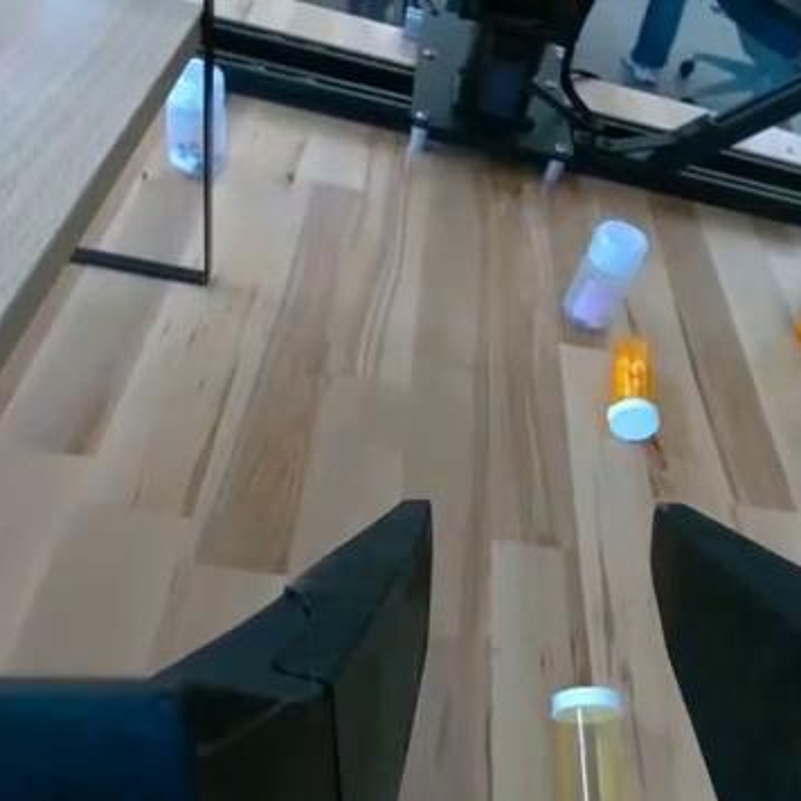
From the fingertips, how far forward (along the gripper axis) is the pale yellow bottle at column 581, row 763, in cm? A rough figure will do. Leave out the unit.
12
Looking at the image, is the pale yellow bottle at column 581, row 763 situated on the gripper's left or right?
right
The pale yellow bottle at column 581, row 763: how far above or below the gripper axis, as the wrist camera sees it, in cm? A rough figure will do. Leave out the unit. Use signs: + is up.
-17
